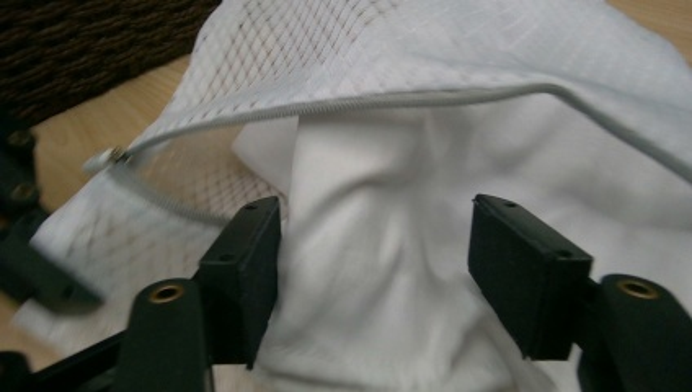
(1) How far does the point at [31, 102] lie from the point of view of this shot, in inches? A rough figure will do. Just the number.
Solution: 9
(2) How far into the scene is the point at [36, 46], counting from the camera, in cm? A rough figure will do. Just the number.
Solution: 22
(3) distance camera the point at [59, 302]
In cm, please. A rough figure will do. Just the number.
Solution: 12
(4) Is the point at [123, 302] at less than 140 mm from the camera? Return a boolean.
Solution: true
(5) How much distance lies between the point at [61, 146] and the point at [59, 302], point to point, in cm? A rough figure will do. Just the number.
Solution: 15
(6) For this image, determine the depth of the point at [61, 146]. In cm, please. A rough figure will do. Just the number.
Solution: 23
